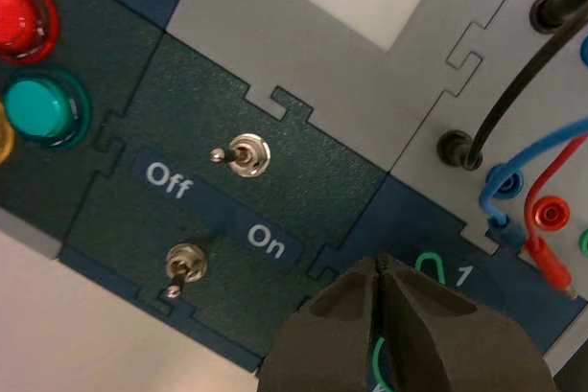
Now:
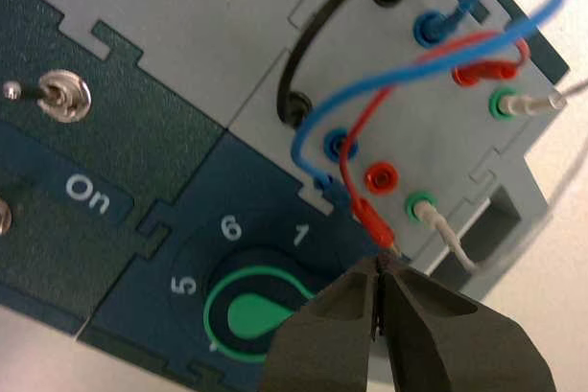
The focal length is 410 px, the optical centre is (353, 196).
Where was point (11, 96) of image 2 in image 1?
[216, 160]
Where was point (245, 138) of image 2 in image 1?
[406, 181]
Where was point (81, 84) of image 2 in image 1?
[262, 143]
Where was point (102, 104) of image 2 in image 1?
[278, 159]
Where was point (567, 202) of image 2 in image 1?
out of view
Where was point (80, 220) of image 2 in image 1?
[259, 266]
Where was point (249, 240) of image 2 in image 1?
hidden
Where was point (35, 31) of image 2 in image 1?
[228, 102]
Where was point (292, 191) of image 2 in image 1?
[455, 231]
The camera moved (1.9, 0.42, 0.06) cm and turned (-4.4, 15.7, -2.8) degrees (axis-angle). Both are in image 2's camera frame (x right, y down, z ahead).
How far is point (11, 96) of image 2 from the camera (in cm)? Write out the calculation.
Same point in image 1: (216, 160)
Lens distortion: small
Corrected for the turn = (216, 160) rotated by (4.4, -15.7, 2.8) degrees = (75, 109)
Shift in x = 75 - 11 = 64 px
Pixels from centre = 75 - 353 = -278 px
Depth = (focal length * move right - pixels from centre * move ahead) / shift = (410 * 1.9 - (-278) * 0.06) / 64 = (779 - (-16.68)) / 64 = 795.68 / 64 = 12.4 cm
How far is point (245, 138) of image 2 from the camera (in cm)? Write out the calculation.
Same point in image 1: (406, 181)
Lens distortion: small
Corrected for the turn = (406, 181) rotated by (4.4, -15.7, 2.8) degrees = (294, 149)
Shift in x = 294 - 245 = 49 px
Pixels from centre = 294 - 353 = -59 px
Depth = (focal length * move right - pixels from centre * move ahead) / shift = (410 * 1.9 - (-59) * 0.06) / 49 = (779 - (-3.54)) / 49 = 782.54 / 49 = 16.0 cm
